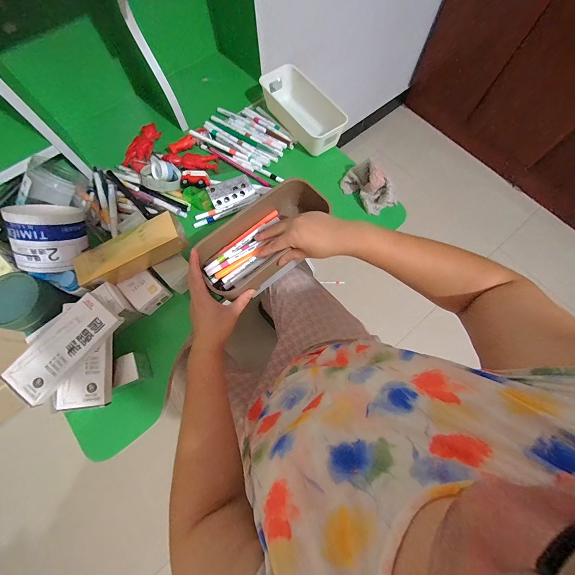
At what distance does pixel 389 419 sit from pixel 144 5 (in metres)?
0.843

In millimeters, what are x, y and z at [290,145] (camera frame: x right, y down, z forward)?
(6, -305, 564)

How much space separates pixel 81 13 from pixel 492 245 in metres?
1.764

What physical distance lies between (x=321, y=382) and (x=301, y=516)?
179 millimetres

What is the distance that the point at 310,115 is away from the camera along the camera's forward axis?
23.40 inches

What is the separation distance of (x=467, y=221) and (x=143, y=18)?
1.577 meters

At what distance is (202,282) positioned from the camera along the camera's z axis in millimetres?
403

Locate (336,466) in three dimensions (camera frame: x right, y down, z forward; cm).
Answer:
(4.8, 17.5, 25.6)

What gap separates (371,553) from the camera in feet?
0.607

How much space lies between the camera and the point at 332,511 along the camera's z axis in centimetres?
22.2

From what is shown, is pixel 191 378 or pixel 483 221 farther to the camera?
pixel 483 221

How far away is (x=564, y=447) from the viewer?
0.178 metres

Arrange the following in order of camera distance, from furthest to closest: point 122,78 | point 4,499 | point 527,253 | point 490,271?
point 527,253 → point 4,499 → point 122,78 → point 490,271

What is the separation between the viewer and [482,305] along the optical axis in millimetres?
346

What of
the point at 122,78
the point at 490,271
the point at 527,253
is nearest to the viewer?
the point at 490,271

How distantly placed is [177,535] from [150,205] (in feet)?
1.657

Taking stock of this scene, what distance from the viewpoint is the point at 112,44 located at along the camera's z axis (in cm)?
54.2

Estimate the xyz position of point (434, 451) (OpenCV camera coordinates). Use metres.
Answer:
(0.124, 0.138, 0.221)

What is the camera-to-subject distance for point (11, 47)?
1.530 feet

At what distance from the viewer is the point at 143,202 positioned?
50.4cm

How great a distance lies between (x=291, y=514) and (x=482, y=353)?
0.297 metres

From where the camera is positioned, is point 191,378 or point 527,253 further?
point 527,253

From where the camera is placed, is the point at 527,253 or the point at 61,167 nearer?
the point at 61,167
